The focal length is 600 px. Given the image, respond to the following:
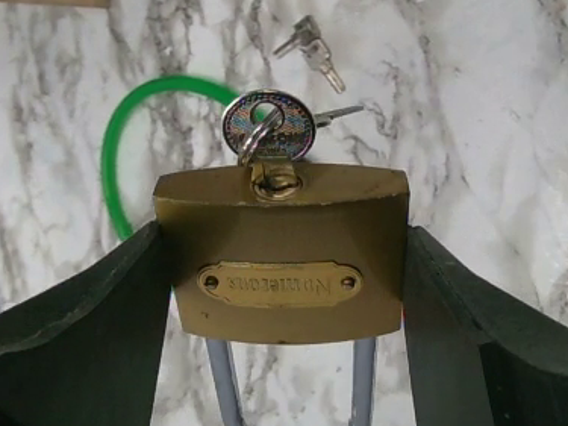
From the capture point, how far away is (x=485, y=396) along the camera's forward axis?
0.238 feet

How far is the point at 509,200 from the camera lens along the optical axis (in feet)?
1.152

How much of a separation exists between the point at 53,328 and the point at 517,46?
316 millimetres

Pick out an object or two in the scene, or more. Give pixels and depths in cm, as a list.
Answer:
- brass padlock [282,226]: 12.9 cm
- silver key [268,125]: 13.2 cm

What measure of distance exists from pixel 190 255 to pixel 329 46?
0.972 ft

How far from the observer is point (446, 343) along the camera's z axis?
9.5cm

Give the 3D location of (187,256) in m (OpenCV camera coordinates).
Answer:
(-0.022, 0.010, 0.138)

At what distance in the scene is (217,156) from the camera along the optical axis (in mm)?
480

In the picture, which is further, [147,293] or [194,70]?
[194,70]

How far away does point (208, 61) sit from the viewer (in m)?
0.467

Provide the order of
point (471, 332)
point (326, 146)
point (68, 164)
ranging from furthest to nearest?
1. point (68, 164)
2. point (326, 146)
3. point (471, 332)

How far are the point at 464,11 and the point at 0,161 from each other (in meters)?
0.537

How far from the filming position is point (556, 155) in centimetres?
33.0

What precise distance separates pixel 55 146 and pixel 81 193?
0.058 meters

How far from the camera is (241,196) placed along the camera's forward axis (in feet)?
0.424

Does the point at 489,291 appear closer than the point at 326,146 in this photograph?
Yes

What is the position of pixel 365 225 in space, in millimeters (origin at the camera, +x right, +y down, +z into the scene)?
(18, 2, 129)

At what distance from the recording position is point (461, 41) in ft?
1.141
